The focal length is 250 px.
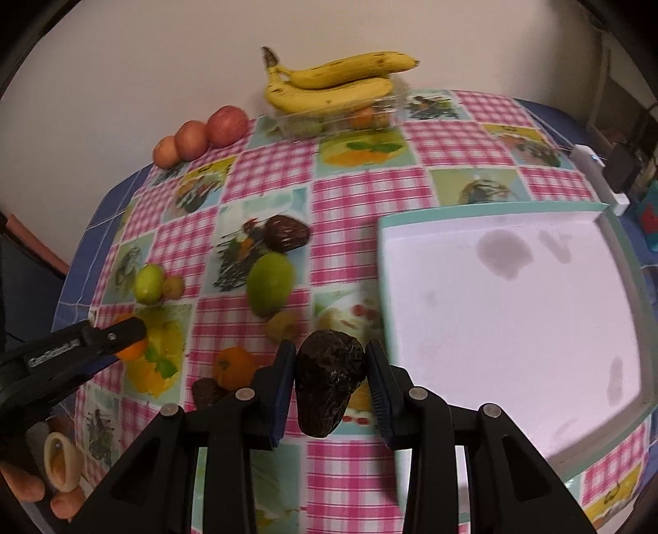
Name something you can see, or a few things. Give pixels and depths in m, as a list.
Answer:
- dark fruit (207, 392): 0.161 m
- white tray (513, 328): 0.152 m
- green fruit (271, 283): 0.186 m
- dark wrinkled avocado (329, 386): 0.097 m

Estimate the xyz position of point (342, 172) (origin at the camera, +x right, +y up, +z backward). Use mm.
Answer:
(16, 118, -253)

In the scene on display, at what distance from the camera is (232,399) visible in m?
0.07

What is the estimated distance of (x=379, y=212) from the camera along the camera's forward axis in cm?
22.5

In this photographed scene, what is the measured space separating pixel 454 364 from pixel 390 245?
109 mm

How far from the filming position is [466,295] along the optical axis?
173 mm

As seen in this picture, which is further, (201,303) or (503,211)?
(201,303)

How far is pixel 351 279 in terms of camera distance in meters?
0.20

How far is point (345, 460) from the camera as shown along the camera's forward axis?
0.475 ft

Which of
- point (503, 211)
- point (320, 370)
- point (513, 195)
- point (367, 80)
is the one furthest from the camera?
point (367, 80)

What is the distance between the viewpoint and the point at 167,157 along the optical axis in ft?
1.22

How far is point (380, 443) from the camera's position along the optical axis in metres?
0.15

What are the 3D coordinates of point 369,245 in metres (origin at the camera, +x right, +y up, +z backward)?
(0.036, 0.032, -0.215)

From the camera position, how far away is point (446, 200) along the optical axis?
21.2cm

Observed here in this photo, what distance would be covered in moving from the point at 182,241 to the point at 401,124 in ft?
1.09

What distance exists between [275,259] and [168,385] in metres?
0.17

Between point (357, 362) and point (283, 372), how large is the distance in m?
0.04

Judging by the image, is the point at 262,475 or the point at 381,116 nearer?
the point at 262,475
